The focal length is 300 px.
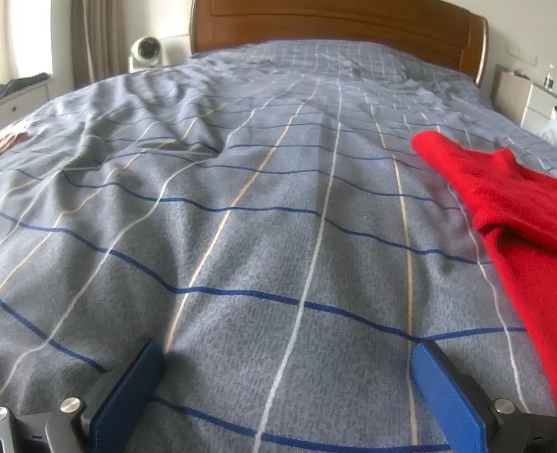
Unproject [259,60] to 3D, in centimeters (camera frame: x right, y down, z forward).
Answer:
(-8.5, -70.7, 112.3)

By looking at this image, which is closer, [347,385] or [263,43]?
[347,385]

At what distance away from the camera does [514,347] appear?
0.266 feet

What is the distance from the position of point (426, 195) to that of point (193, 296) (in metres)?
0.161

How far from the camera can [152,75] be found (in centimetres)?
66.7

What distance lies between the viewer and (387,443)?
0.200 ft

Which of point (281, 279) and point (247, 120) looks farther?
point (247, 120)

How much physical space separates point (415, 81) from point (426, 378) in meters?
1.351

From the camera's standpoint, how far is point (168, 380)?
77mm

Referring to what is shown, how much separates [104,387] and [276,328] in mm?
56

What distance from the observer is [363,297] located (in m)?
0.105

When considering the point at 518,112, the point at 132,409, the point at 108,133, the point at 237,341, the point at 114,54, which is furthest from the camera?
the point at 114,54

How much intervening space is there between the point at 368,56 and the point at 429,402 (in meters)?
1.402

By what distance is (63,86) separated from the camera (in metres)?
1.465

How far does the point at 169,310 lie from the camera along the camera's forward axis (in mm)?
100

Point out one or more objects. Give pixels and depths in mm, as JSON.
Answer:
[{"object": "bed", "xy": [241, 238], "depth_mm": 128}]

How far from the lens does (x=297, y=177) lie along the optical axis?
0.183m

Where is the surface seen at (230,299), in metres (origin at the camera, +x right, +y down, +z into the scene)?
(-0.017, 0.025, 0.100)
